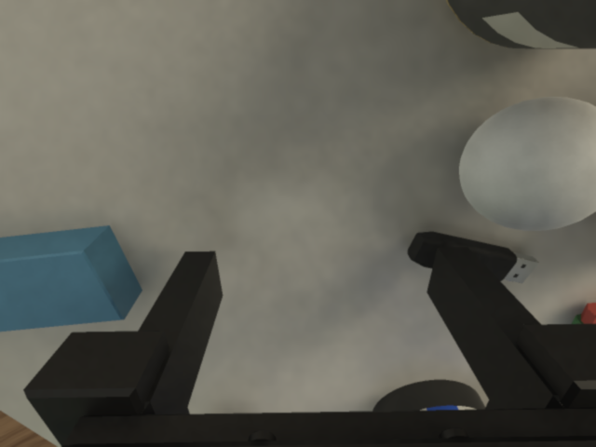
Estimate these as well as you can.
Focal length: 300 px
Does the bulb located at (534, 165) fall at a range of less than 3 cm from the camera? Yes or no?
no

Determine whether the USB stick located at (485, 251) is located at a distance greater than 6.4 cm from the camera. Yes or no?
yes

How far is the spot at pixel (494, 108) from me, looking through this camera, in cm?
It's roughly 9.9 cm from the lens.

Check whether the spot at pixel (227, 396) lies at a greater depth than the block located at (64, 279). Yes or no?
yes

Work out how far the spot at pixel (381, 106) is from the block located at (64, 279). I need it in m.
Estimated: 0.128 m.

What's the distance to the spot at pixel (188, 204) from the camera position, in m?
0.115 m.

